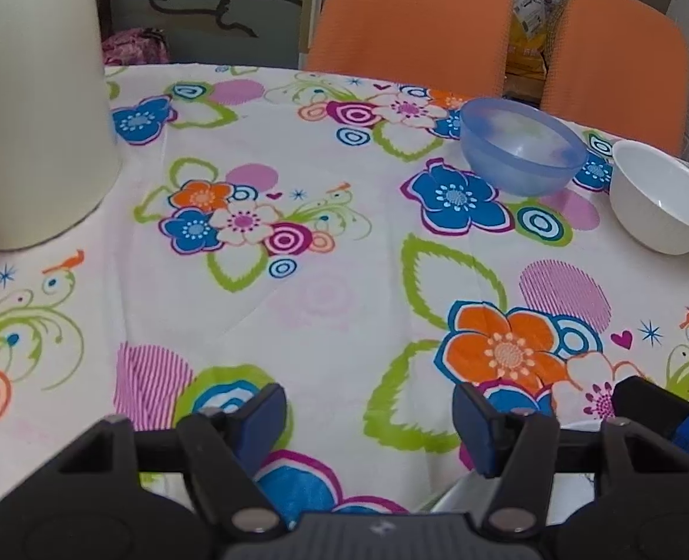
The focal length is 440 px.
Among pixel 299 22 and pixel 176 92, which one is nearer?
pixel 176 92

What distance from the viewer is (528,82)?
1.009m

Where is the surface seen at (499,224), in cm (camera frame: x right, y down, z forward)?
(10.3, -3.8, 27.8)

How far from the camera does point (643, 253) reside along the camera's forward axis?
0.277 meters

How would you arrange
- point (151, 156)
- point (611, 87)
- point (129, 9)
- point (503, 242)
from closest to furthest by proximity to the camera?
point (503, 242), point (151, 156), point (611, 87), point (129, 9)

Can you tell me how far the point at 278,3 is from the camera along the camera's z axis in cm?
117.5

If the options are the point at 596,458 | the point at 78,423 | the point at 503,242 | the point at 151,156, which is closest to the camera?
the point at 596,458

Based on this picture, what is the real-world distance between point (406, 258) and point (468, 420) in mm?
134

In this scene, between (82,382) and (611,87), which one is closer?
(82,382)

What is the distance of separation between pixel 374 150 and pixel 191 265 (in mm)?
165

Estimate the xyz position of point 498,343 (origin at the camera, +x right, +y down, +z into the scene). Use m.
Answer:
(0.079, 0.033, 0.214)

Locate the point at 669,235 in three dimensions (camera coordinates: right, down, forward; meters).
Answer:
(0.231, -0.034, 0.249)

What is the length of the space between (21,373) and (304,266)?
0.166 meters

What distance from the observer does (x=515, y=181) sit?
0.905 ft

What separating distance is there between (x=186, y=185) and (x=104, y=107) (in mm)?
81

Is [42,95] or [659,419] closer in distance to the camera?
[659,419]

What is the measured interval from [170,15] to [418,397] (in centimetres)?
152.8

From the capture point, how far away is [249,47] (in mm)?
1294

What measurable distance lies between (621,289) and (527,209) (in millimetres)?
89

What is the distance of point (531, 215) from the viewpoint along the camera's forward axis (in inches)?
11.40

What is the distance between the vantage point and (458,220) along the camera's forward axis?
0.907ft

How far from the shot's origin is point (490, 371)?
202 millimetres

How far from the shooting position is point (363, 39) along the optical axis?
0.736 m
